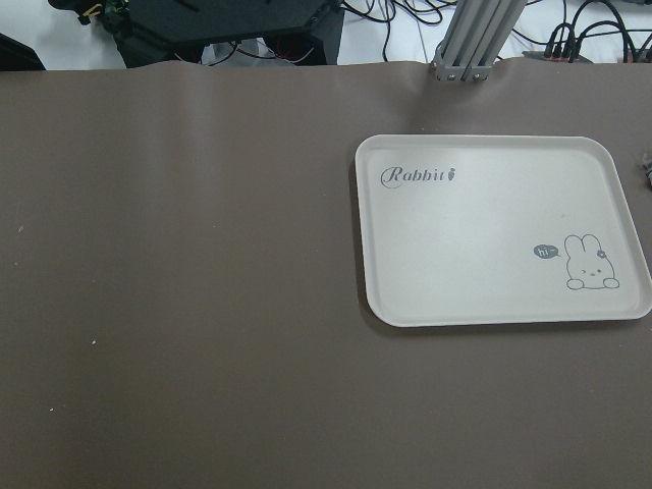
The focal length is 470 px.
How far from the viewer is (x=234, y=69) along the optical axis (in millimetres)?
571

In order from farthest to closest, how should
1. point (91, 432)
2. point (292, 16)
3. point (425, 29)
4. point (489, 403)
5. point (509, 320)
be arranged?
1. point (425, 29)
2. point (292, 16)
3. point (509, 320)
4. point (489, 403)
5. point (91, 432)

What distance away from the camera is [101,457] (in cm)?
40.2

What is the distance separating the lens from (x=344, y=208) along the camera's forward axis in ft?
1.684

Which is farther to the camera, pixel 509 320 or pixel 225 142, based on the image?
pixel 225 142

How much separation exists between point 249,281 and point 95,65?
1.452 feet

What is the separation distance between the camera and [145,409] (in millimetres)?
419

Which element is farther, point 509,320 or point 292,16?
point 292,16

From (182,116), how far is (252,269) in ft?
0.664

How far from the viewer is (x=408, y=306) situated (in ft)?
1.559

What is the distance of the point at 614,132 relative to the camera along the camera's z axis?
23.08 inches

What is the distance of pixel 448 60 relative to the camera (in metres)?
0.562

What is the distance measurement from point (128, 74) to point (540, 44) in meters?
0.635

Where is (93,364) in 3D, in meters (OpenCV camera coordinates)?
(-0.212, 0.106, 0.430)

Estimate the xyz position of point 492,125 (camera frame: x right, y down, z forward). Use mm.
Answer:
(201, -147, 573)

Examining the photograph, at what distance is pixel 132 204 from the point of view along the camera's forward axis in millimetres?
493

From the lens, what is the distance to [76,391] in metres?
0.420

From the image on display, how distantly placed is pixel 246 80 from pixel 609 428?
0.534 m

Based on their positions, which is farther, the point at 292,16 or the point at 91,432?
the point at 292,16

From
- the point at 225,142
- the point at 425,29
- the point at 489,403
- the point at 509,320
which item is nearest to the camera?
the point at 489,403

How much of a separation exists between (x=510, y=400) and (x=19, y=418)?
44.2 cm

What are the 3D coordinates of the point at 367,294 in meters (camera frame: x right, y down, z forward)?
(0.041, 0.048, 0.473)

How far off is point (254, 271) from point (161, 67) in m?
0.281
